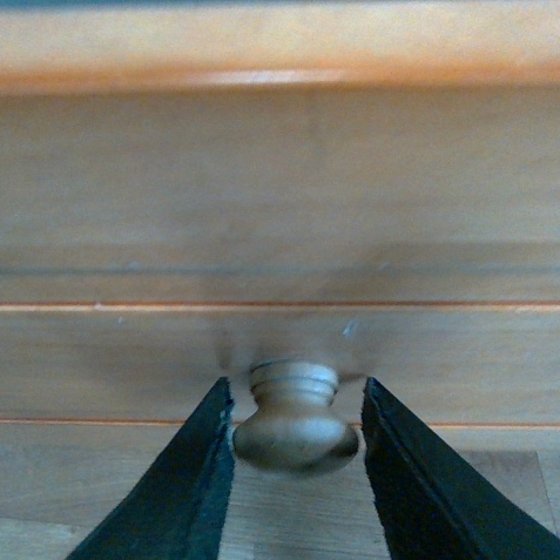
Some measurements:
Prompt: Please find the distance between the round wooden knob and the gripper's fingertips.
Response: 2.0 centimeters

